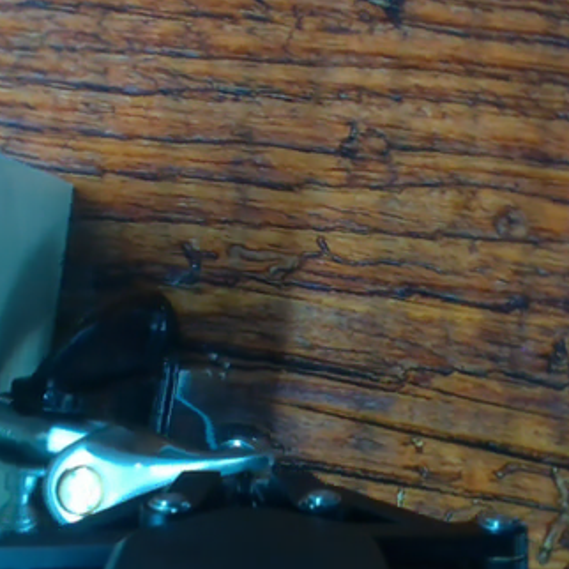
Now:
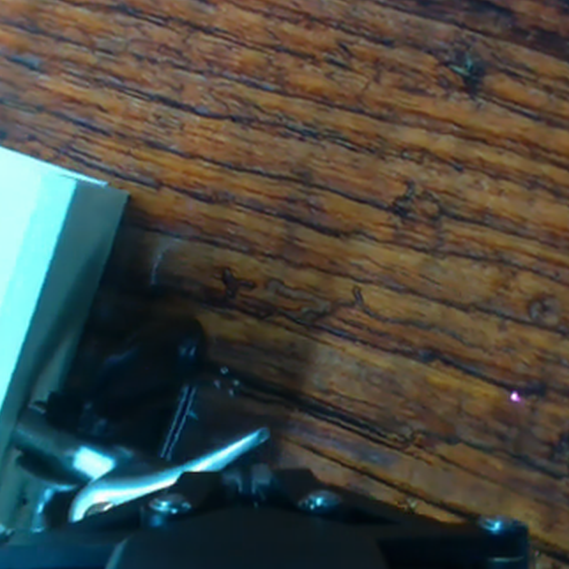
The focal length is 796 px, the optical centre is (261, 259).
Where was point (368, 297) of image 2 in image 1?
[333, 245]
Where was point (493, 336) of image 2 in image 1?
[465, 259]
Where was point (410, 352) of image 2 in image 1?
[386, 291]
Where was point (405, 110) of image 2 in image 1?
[333, 51]
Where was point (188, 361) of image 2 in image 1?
[160, 338]
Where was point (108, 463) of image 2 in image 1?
[81, 436]
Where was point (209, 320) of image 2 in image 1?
[178, 298]
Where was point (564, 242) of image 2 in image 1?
[517, 152]
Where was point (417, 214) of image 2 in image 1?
[366, 152]
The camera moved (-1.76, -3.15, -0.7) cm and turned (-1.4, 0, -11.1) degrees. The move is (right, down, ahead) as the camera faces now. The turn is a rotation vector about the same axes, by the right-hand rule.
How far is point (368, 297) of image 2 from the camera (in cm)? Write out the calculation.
Match in image 1: (333, 245)
Lens distortion: small
Without the rotation = (333, 245) rotated by (1.4, 0, 11.1) degrees = (336, 240)
Disparity in y = 240 − 297 = -57 px
Pixels from centre = 240 − 259 = -19 px
Depth = (focal length × move down − pixels from centre × move ahead) ÷ disparity = (796 × (-3.15) − (-19) × (-0.7)) ÷ (-57) = (-2507.4 − 13.3) ÷ (-57) = -2520.7 ÷ (-57) = 44.2 cm
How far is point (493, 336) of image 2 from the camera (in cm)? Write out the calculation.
Match in image 1: (465, 259)
Lens distortion: small
Without the rotation = (465, 259) rotated by (1.4, 0, 11.1) degrees = (463, 279)
Disparity in y = 279 − 336 = -57 px
Pixels from centre = 279 − 259 = 20 px
Depth = (focal length × move down − pixels from centre × move ahead) ÷ disparity = (796 × (-3.15) − 20 × (-0.7)) ÷ (-57) = (-2507.4 − (-14)) ÷ (-57) = -2493.4 ÷ (-57) = 43.7 cm
